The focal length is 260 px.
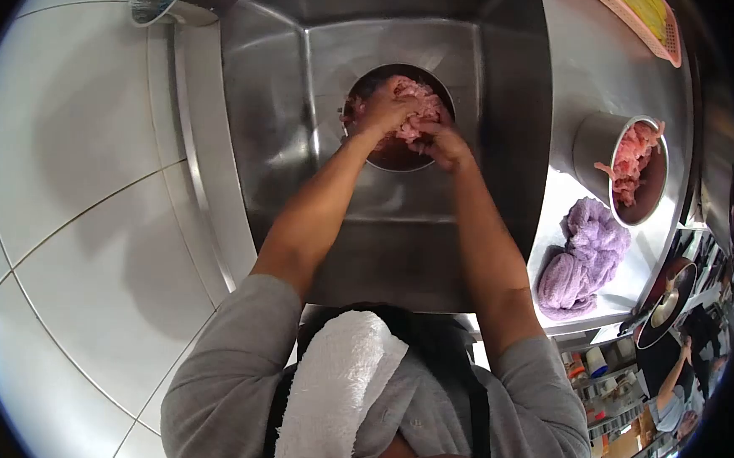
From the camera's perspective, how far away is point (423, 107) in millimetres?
404

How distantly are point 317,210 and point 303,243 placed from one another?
0.050 metres

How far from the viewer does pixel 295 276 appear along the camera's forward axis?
0.312m

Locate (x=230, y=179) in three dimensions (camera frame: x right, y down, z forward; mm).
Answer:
(-192, -70, 324)

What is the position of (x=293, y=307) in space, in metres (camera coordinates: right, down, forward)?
(-0.076, 0.083, 0.256)

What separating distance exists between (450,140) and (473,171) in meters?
0.059

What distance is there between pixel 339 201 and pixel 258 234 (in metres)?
0.139

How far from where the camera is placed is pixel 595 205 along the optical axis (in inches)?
9.84

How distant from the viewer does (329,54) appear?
0.486m

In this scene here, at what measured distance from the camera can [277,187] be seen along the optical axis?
418 mm

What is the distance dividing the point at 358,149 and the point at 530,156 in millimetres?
316

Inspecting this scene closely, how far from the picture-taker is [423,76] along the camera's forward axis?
1.404 ft

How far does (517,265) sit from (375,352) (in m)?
0.225

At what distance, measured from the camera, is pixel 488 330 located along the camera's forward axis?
0.278 m

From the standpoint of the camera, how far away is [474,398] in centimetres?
18.3

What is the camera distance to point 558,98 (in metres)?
0.209

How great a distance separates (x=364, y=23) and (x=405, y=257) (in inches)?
20.81

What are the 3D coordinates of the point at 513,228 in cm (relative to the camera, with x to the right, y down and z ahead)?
(29.3, -0.1, 45.9)
